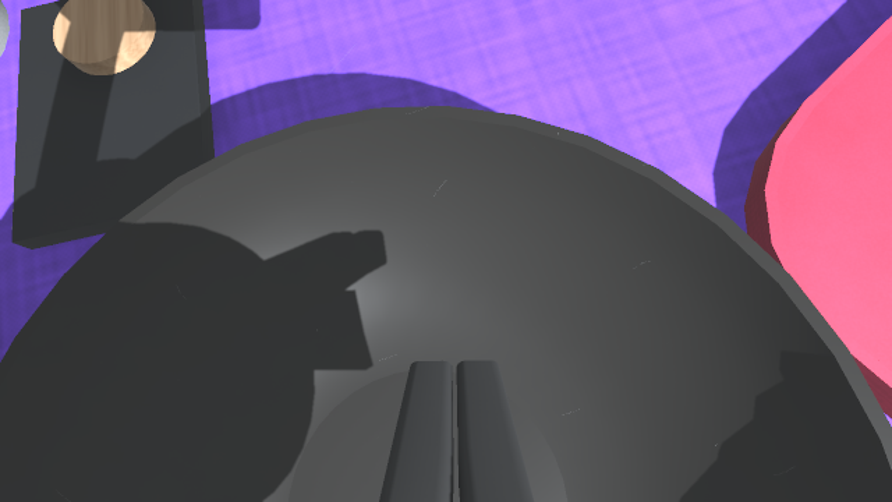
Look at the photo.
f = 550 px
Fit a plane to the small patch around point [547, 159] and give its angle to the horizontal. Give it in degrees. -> 77
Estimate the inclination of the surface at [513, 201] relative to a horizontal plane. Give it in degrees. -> 54
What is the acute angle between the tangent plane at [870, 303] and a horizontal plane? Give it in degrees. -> 0
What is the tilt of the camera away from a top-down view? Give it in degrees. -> 17
